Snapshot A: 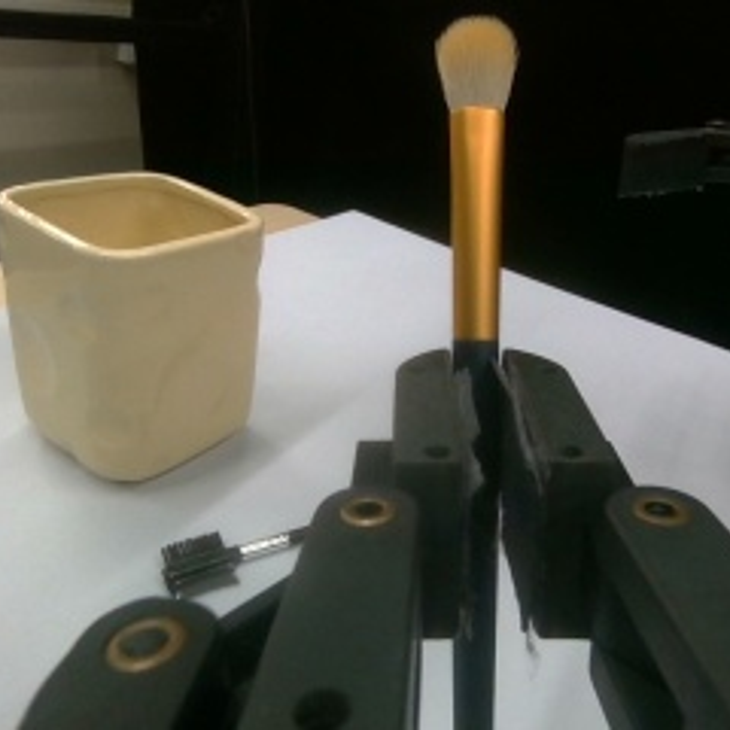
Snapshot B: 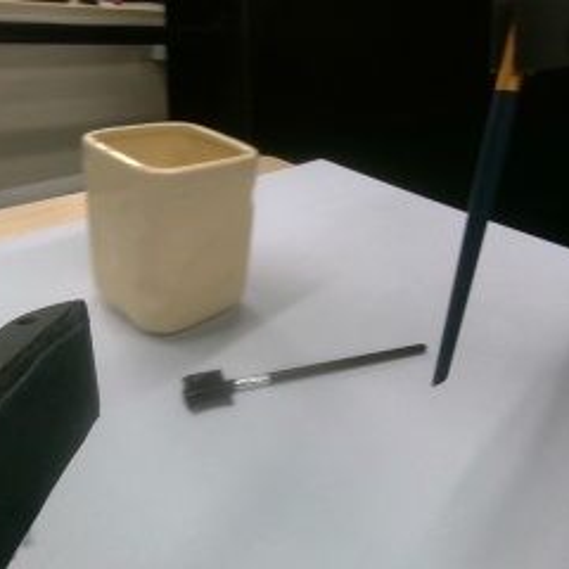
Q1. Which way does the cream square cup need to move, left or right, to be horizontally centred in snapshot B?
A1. right

